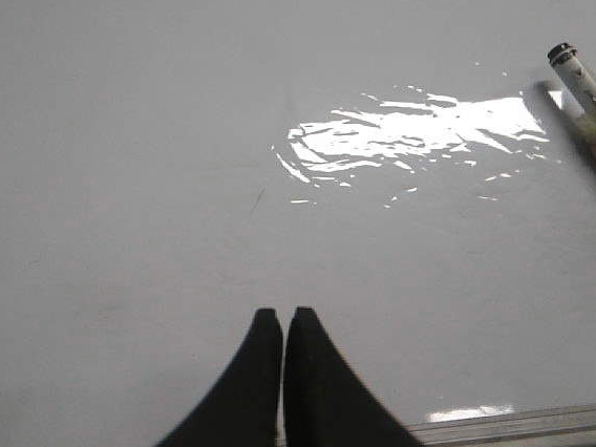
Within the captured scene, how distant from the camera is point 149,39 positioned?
33.6 centimetres

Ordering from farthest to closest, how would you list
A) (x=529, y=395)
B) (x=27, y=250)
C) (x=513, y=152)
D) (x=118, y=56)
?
(x=118, y=56)
(x=513, y=152)
(x=27, y=250)
(x=529, y=395)

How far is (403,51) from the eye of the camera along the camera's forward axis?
0.332 metres

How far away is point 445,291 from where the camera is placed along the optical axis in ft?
0.916

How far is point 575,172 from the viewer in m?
0.302

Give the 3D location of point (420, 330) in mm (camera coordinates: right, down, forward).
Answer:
(63, 55, 273)

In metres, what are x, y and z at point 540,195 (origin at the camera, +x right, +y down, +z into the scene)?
(0.137, -0.016, 0.297)

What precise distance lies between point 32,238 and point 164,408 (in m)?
0.119

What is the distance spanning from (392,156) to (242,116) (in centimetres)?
9.4

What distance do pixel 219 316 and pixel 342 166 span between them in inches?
4.36

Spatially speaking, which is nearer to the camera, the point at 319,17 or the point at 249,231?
the point at 249,231

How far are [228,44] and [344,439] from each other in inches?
12.11

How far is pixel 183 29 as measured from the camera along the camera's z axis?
33.9cm

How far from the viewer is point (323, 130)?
1.025 ft

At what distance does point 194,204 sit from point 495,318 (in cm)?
17.3

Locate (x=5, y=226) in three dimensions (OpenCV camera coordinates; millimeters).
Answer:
(-164, 1, 289)

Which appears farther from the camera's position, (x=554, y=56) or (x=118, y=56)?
(x=118, y=56)

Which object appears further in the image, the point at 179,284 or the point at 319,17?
the point at 319,17

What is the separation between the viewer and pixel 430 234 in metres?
0.290

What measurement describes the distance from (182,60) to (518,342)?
0.257 metres

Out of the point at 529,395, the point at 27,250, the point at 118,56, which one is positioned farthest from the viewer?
the point at 118,56

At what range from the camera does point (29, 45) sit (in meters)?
0.333

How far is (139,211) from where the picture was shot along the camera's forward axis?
0.294 meters
